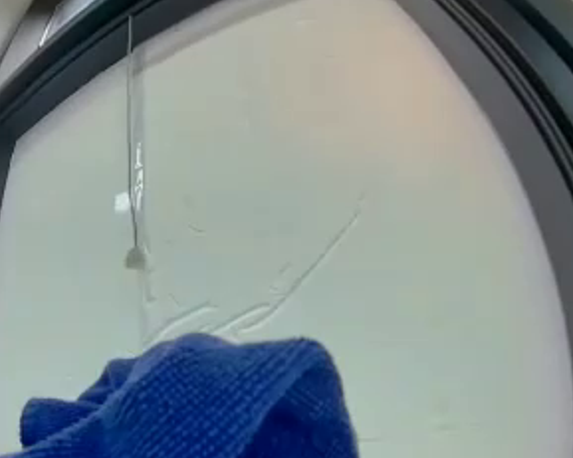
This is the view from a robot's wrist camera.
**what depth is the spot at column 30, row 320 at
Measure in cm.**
The camera is 32.5 cm from the spot at column 30, row 320.

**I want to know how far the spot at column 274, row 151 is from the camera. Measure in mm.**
Around 333 mm.

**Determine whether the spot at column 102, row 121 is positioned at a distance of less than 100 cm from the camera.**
Yes

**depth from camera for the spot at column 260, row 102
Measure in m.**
Around 0.367 m.

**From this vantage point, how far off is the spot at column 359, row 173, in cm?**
It's about 30.2 cm away.

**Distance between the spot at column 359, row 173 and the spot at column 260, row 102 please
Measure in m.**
Roughly 0.151 m.

